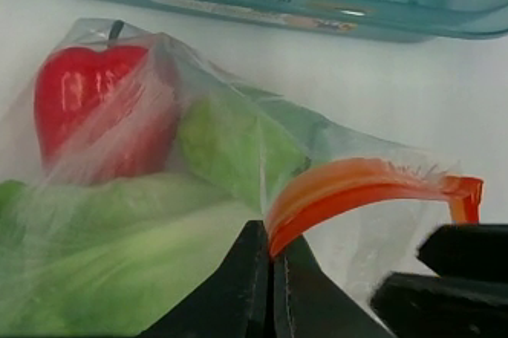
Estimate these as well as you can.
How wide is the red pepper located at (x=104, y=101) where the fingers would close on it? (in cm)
7.4
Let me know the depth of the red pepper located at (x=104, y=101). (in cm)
31.0
